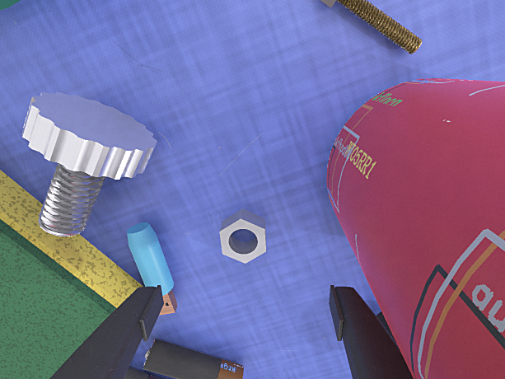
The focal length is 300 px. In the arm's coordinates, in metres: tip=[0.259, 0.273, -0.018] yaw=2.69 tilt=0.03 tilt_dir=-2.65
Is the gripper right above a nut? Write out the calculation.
Nut: pixel (237, 245)
Where the gripper would land: (249, 259)
Error right in the image ≈ -0.006 m
Error up in the image ≈ 0.003 m
Image right, in the arm's axes = (cos(yaw), sin(yaw)) = (cos(2.69), sin(2.69)) = (-0.900, 0.436)
Image up, in the arm's axes = (-sin(yaw), cos(yaw)) = (-0.436, -0.900)
Move = error right × image right + error up × image up = -0.006 × (-0.900, 0.436) + 0.003 × (-0.436, -0.900) = (0.004, -0.005) m
New position = tip + move = (0.259, 0.273) + (0.004, -0.005) = (0.263, 0.268) m
Distance to move = √(0.004² + (-0.005)²) = 0.006 m
Lined up (within 0.02 m)? 0.006 < 0.02, so yes
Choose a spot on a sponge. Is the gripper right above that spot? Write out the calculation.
Sponge: pixel (4, 273)
Where the gripper would land: (249, 259)
Error right in the image ≈ -0.093 m
Error up in the image ≈ 0.005 m, after correcting for the viewing angle (in raw pixels, the point is below the landing spot)
Image right, in the arm's axes = (cos(yaw), sin(yaw)) = (cos(2.69), sin(2.69)) = (-0.900, 0.436)
Image up, in the arm's axes = (-sin(yaw), cos(yaw)) = (-0.436, -0.900)
Move = error right × image right + error up × image up = -0.093 × (-0.900, 0.436) + 0.005 × (-0.436, -0.900) = (0.082, -0.045) m
New position = tip + move = (0.259, 0.273) + (0.082, -0.045) = (0.341, 0.228) m
Distance to move = √(0.082² + (-0.045)²) = 0.094 m
Lined up (within 0.02 m)? 0.094 ≥ 0.02, so no
